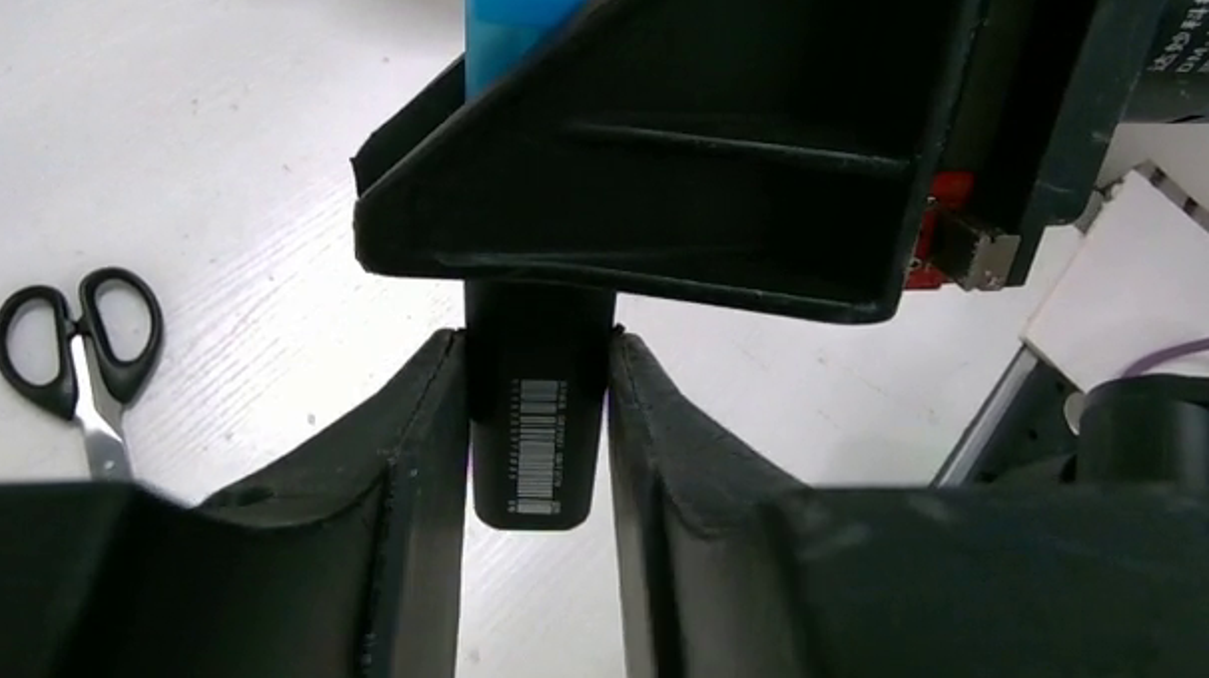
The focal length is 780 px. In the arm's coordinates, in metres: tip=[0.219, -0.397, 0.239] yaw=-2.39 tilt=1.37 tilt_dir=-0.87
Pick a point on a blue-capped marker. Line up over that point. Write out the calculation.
Blue-capped marker: pixel (537, 451)
Where the gripper would land: (545, 347)
Error right in the image ≈ 0.000 m
Error up in the image ≈ -0.019 m
Image right, in the arm's axes = (cos(yaw), sin(yaw)) = (cos(-2.39), sin(-2.39)) = (-0.731, -0.683)
Image up, in the arm's axes = (-sin(yaw), cos(yaw)) = (0.683, -0.731)
Move = error right * image right + error up * image up = 0.000 * (-0.731, -0.683) + (-0.019) * (0.683, -0.731) = (-0.013, 0.014) m
New position = tip + move = (0.219, -0.397) + (-0.013, 0.014) = (0.206, -0.383) m
Distance to move = sqrt((-0.013)^2 + 0.014^2) = 0.019 m
Lined up before moving (within 0.02 m)? 0.019 < 0.02, so yes
